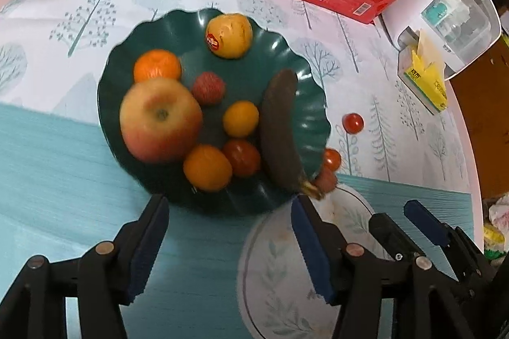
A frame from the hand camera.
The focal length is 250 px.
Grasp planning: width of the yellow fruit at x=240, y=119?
around 3.3 centimetres

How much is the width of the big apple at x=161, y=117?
around 6.4 centimetres

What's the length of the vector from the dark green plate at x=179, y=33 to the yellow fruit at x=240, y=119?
around 13.4 centimetres

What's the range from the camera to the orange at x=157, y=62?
around 21.6 centimetres

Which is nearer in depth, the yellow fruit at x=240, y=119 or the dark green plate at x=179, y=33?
the yellow fruit

